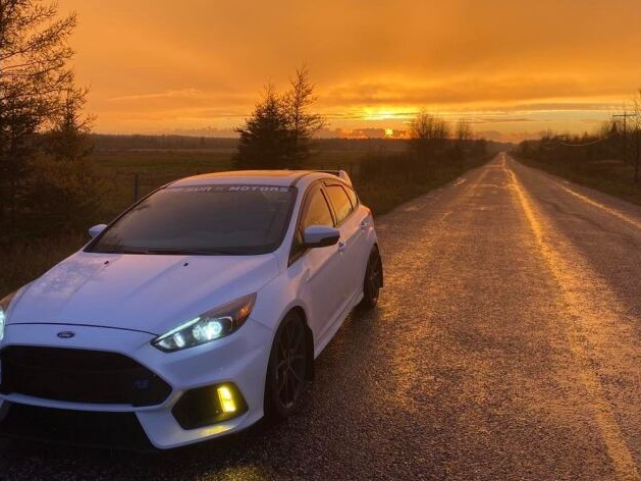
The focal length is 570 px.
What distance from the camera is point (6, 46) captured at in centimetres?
1446

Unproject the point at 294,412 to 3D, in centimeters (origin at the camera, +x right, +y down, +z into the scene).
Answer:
(-18, 115, 385)

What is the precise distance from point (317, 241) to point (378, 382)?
3.90 feet

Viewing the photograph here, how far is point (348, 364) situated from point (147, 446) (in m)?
2.17

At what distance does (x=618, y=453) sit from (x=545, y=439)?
40 centimetres

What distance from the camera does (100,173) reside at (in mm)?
18236

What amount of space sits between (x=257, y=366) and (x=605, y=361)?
10.5ft

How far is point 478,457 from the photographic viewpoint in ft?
10.7

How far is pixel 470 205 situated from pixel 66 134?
13.3 metres

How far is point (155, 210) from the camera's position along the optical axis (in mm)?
4773

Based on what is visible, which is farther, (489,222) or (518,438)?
(489,222)

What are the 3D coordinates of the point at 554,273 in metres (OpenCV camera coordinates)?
(3.51, 0.50, 8.46)

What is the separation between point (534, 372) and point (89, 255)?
11.7 ft

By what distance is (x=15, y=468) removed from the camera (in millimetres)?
3097

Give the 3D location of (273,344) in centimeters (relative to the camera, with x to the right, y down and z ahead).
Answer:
(-28, 64, 348)

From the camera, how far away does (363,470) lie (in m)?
3.12

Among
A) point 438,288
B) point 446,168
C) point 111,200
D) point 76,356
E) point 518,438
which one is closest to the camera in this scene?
point 76,356

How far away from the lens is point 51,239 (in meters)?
13.6

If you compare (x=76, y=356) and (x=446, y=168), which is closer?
(x=76, y=356)

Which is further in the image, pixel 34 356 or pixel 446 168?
pixel 446 168

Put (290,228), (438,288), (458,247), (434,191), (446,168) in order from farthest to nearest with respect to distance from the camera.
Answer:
(446,168) > (434,191) > (458,247) > (438,288) > (290,228)

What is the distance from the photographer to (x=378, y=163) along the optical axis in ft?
108

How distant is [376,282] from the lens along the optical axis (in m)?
6.56
